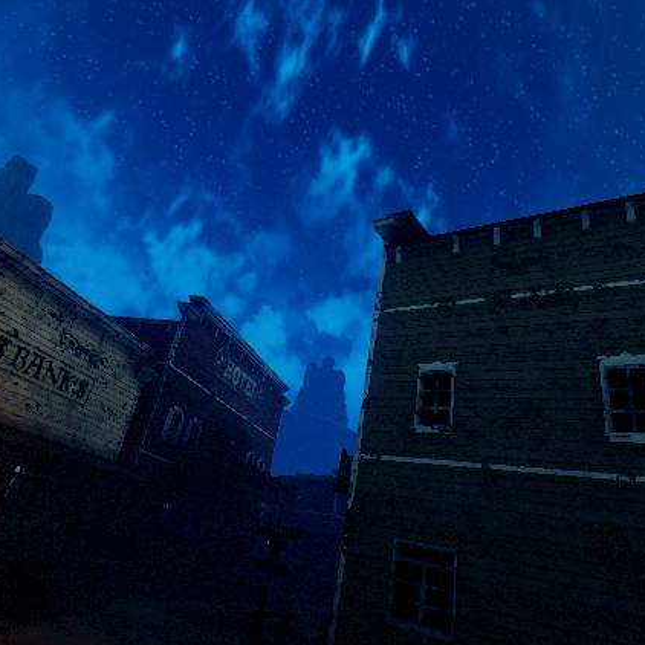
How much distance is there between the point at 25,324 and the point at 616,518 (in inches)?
650

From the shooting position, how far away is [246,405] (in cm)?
3237

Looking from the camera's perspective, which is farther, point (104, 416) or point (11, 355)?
point (104, 416)

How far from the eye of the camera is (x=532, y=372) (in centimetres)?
1113

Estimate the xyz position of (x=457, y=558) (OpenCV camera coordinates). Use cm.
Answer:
(270, 466, 1051)

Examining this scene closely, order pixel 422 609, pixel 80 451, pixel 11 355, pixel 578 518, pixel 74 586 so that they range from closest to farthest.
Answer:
1. pixel 578 518
2. pixel 422 609
3. pixel 11 355
4. pixel 74 586
5. pixel 80 451

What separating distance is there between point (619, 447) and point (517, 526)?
8.08ft

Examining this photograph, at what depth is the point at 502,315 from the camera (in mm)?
12063

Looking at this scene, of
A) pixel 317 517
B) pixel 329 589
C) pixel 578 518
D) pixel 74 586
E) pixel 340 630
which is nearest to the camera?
pixel 578 518

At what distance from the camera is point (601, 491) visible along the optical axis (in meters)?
9.58

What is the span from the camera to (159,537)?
24.2 m

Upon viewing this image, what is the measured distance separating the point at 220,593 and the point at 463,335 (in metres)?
19.0

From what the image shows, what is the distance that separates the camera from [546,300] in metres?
11.6

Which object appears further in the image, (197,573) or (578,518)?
(197,573)

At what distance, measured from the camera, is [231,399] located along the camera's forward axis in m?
30.2

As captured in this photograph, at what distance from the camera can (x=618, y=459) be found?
963cm

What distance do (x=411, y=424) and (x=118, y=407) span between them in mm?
13350

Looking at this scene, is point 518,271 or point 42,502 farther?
point 42,502

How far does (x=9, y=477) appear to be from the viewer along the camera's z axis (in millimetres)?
15838

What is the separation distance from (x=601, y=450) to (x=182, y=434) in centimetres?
2015

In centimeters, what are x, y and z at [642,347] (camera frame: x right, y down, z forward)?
(641, 44, 1010)

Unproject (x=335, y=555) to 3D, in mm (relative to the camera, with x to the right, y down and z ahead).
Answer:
(836, 15891, 36073)

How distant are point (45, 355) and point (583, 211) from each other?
16861 millimetres
